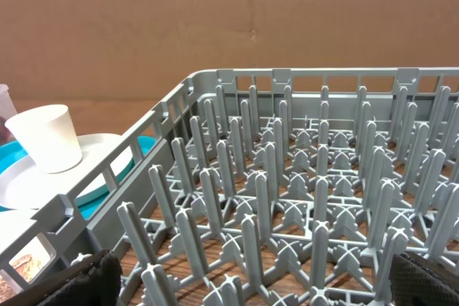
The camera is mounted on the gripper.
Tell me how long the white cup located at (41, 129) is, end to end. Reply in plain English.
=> It comes to about 10.2 cm.
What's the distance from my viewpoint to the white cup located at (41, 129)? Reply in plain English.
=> The white cup located at (41, 129) sits about 39.1 cm away.
